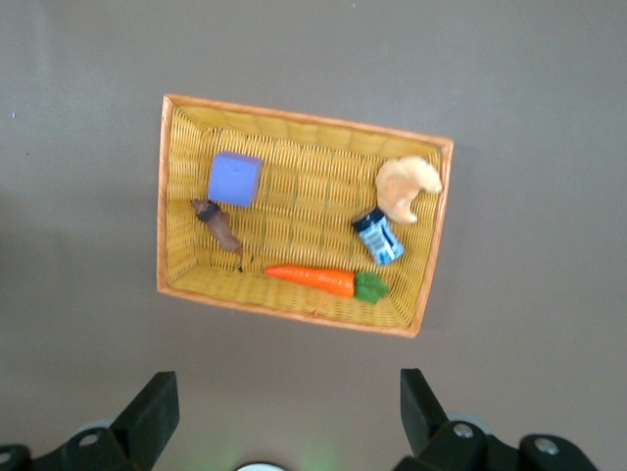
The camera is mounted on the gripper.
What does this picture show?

A yellow woven basket on a grey surface holds a blue-purple block, a small brown toy animal, a carrot, a croissant-like item and a small dark-lidded container, with black gripper parts at the bottom edge.

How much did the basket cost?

The photo can't show what the basket cost, so I can't tell.

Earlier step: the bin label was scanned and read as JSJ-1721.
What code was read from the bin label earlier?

The bin label was read as JSJ-1721.

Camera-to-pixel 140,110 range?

22.1 inches

